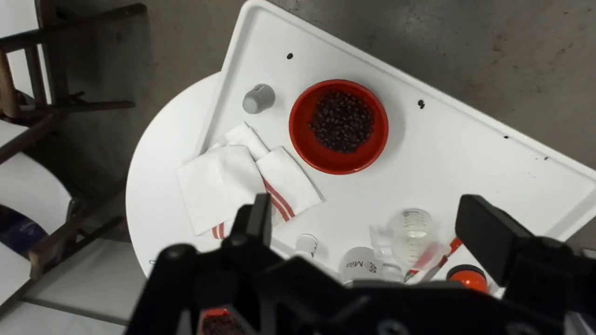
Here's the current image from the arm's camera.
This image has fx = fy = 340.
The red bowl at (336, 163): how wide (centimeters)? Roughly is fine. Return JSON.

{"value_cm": 16}

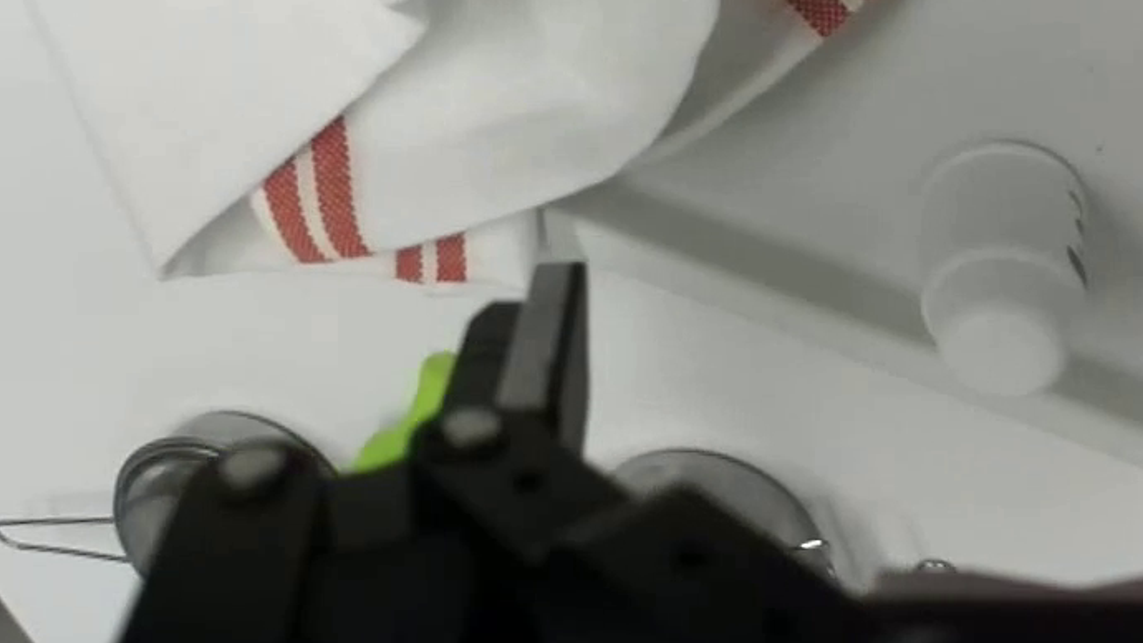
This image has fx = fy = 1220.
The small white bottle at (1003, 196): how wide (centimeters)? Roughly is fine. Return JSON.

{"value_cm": 4}

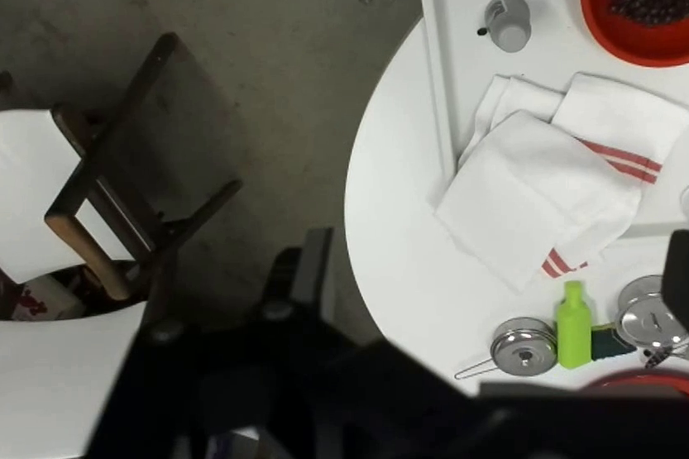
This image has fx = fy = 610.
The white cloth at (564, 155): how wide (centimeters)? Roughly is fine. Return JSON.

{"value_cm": 20}

